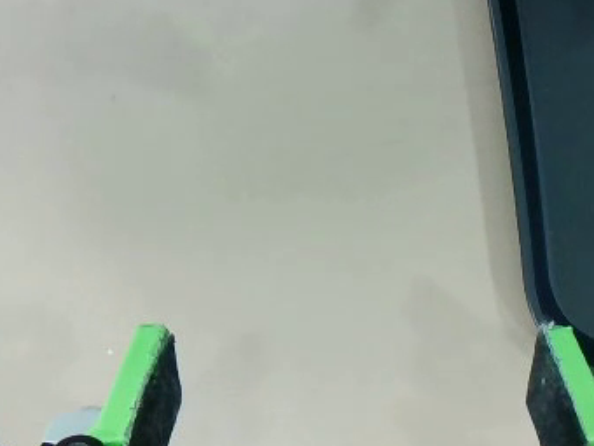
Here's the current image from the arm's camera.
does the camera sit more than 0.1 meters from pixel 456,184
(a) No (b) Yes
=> (b) Yes
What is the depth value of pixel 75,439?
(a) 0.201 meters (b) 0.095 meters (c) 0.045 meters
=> (b) 0.095 meters
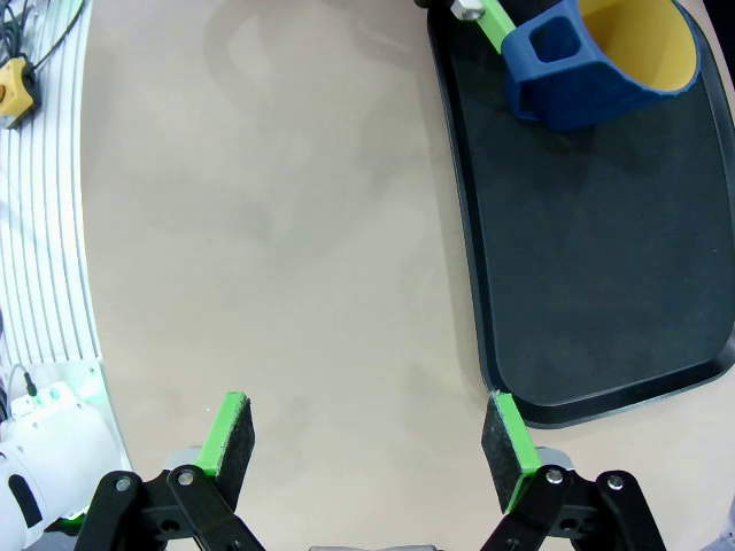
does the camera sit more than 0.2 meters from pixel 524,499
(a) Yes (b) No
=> (b) No
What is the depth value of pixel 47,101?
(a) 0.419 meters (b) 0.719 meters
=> (a) 0.419 meters
